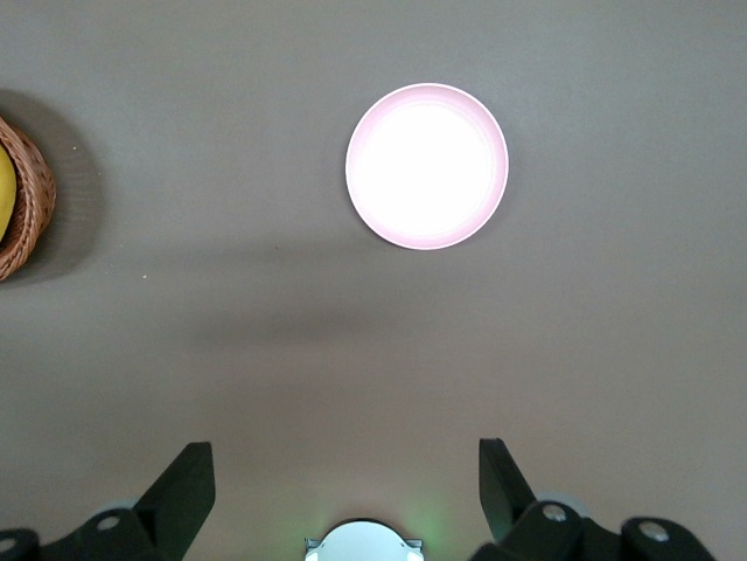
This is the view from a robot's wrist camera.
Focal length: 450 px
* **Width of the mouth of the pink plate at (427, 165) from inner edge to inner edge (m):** 0.177
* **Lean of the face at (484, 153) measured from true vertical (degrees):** 80
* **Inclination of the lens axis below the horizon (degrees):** 76
